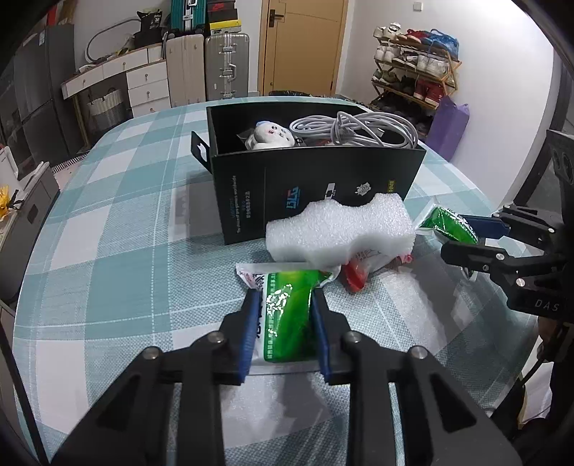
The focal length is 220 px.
What distance is there between the green packets at [287, 315] and the white foam at [341, 229]? No need to be exact. Write numbers in words.
six centimetres
How far away from the viewer does the white foam at [341, 229] sit? No need to be exact. Write numbers in words.
thirteen centimetres
Straight-line distance, the checked tablecloth at [118, 251] to the surface at [270, 341]? No need to be exact. Write numbers in words.
fifteen centimetres
Please determine whether the green packets at [287, 315] is closer to the camera than the checked tablecloth at [118, 251].
yes
What distance separates the surface at [320, 226] from the camera? No need to be exact. Write numbers in words.
thirteen centimetres
Find the real distance, not the image one, between the surface at [183, 255] and the surface at [387, 336]. No need to be exact. Write numbers in words.
sixteen centimetres
If I'm looking through this camera, how far away is the surface at [270, 341]? No need to be exact. Write numbers in words.
eleven centimetres
Depth to the surface at [347, 296], please. No need to be exact. Write numbers in words.
fourteen centimetres
